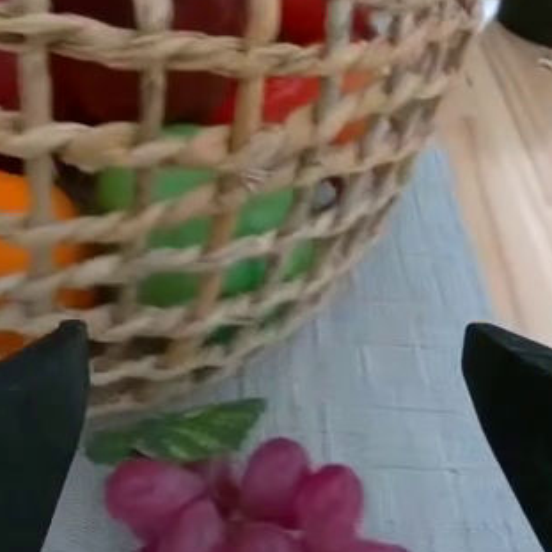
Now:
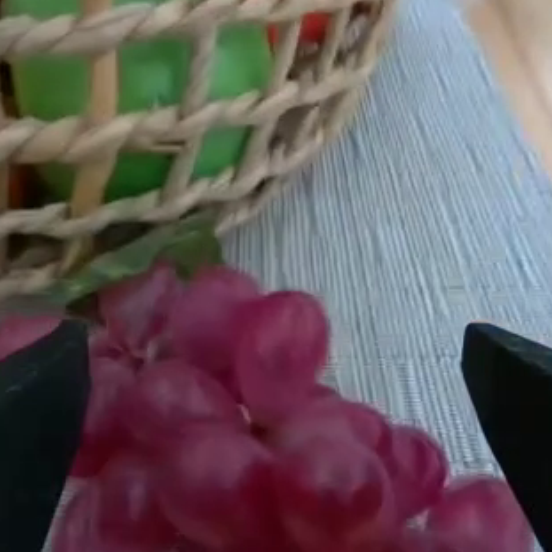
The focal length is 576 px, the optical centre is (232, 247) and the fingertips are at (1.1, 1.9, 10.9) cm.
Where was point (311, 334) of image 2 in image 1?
[354, 499]
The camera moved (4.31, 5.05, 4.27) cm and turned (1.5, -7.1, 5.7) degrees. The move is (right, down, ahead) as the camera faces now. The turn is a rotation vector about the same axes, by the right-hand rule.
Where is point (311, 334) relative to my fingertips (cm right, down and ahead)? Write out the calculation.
In image 1: (354, 499)
Lens distortion: small
With the camera's turn undone = (354, 499) rotated by (-1.5, 7.1, -5.7) degrees = (460, 509)
Parallax in y = 509 - 334 = 175 px
Pixels from centre = 509 - 247 = 262 px
Depth = (focal length * move down - pixels from centre * move ahead) / parallax = (576 * 5.05 - 262 * 4.27) / 175 = (2908.8 - 1118.74) / 175 = 1790.06 / 175 = 10.2 cm
Right of the camera = (x - centre x) * depth / focal length = (311 - 232) * 10.2 / 576 = 1.4 cm
Down from the camera = (y - centre y) * depth / focal length = (334 - 247) * 10.2 / 576 = 1.5 cm
From the fingertips = (right, down, depth) - fingertips = (1.4, 1.5, 10.2) - (1.1, 1.9, 10.9) = (0.3, -0.4, -0.7) cm
Would the fingertips close on that exact spot? yes
